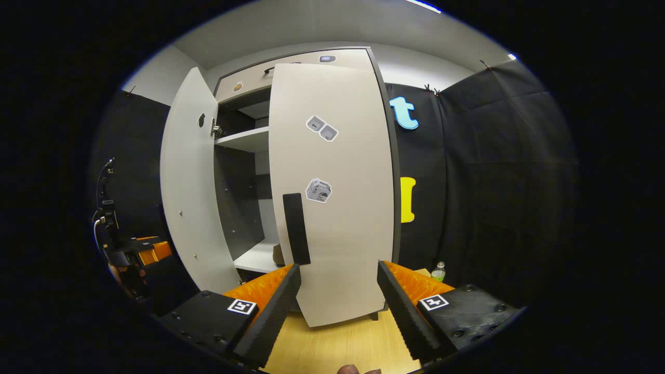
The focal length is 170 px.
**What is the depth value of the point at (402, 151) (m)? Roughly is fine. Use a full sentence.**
From the lens, the point at (402, 151) is about 0.98 m away.

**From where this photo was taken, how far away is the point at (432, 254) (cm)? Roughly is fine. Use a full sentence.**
Along the camera's viewing axis, the point at (432, 254) is 106 cm out.

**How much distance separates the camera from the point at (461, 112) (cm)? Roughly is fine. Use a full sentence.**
The point at (461, 112) appears at a camera distance of 74 cm.

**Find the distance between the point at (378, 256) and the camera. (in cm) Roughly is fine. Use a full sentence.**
The range from the camera to the point at (378, 256) is 38 cm.

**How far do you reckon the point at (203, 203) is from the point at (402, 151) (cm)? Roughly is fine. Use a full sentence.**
Taking depth into account, the point at (203, 203) and the point at (402, 151) are 106 cm apart.

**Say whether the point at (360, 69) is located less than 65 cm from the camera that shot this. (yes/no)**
Yes

